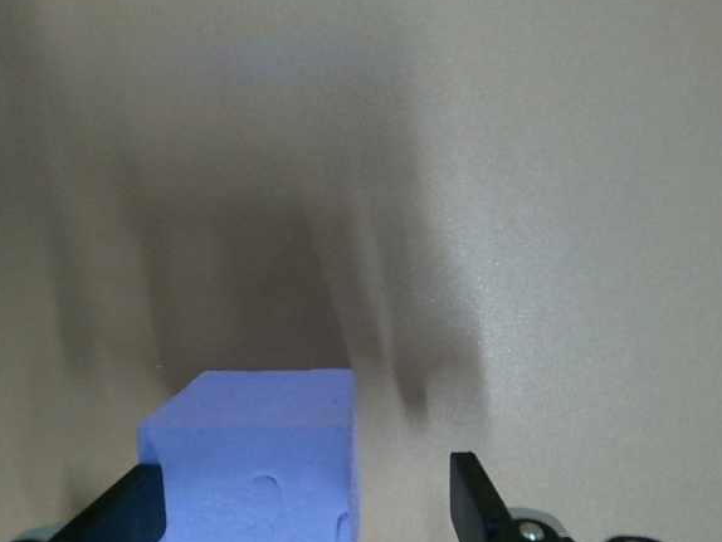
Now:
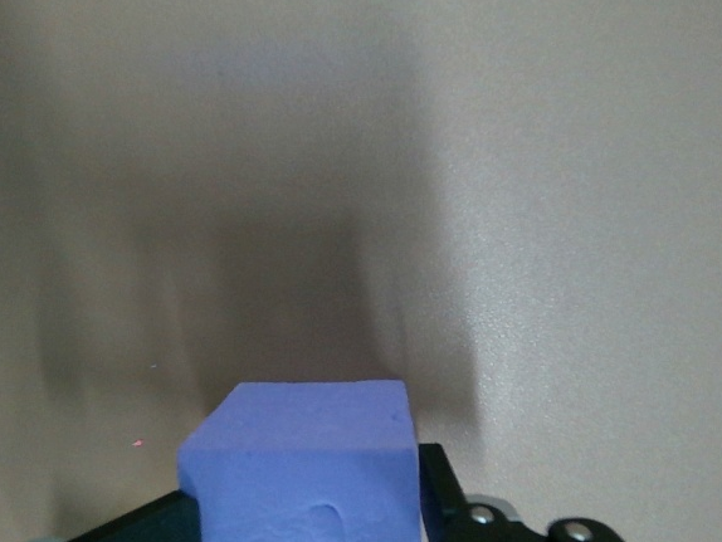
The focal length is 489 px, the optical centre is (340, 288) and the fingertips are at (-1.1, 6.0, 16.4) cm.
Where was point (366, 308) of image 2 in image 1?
[358, 300]
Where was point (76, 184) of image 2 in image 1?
[86, 176]
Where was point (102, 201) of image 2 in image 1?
[110, 192]
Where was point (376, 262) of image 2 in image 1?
[368, 253]
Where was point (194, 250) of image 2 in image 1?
[194, 239]
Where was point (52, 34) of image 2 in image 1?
[65, 38]
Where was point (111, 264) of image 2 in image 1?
[118, 252]
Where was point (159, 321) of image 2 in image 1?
[162, 306]
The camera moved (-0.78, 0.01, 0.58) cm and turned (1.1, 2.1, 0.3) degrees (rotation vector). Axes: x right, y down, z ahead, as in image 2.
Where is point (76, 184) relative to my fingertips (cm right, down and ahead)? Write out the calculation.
Same point in image 1: (86, 176)
Lens distortion: small, but the shift is too small to rely on once the turn is undone
Estimated depth ≈ 17.3 cm
Right of the camera ≈ -9.5 cm
Down from the camera ≈ -3.7 cm
Offset = (right, down, depth) - fingertips = (-9.5, -3.7, 17.3) - (-1.1, 6.0, 16.4) = (-8.4, -9.7, 0.9) cm
Between the fingers? no
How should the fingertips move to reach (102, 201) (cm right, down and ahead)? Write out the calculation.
Same point in image 1: (110, 192)
Lens distortion: small
With the camera's turn undone = (110, 192) rotated by (-1.1, -2.1, -0.3) degrees = (88, 201)
Disparity in x = 88 - 102 = -14 px
Pixels from centre = 88 - 340 = -252 px
Depth = (focal length × move right - pixels from centre × move ahead) / disparity = (489 × (-0.78) - (-252) × 0.58) / (-14) = (-381.42 - (-146.16)) / (-14) = -235.26 / (-14) = 16.8 cm
Right of the camera = (x - centre x) × depth / focal length = (102 - 340) × 16.8 / 489 = -8.2 cm
Down from the camera = (y - centre y) × depth / focal length = (201 - 288) × 16.8 / 489 = -3.0 cm
Offset = (right, down, depth) - fingertips = (-8.2, -3.0, 16.8) - (-1.1, 6.0, 16.4) = (-7.1, -9.0, 0.4) cm
Between the fingers? no
